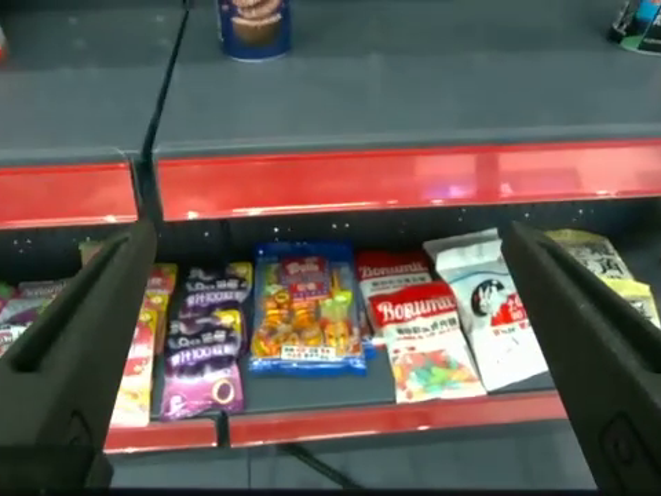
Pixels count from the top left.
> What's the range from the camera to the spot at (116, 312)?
9.3 centimeters
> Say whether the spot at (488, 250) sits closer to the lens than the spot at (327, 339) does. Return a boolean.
False
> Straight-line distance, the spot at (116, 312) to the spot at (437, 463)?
97.8 centimeters
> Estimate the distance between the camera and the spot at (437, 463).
93.2 centimeters
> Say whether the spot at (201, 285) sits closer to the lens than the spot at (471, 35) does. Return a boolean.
False
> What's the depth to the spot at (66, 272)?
73.6 centimeters
